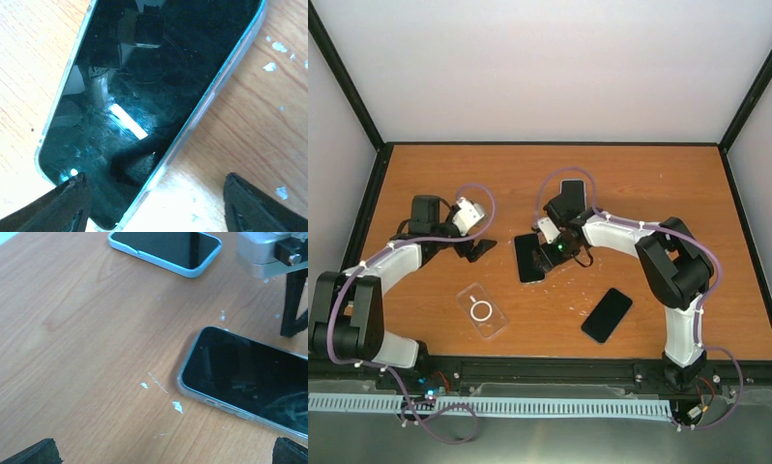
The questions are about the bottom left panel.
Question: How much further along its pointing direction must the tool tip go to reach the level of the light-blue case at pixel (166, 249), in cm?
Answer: Roughly 26.4cm ahead of the tips.

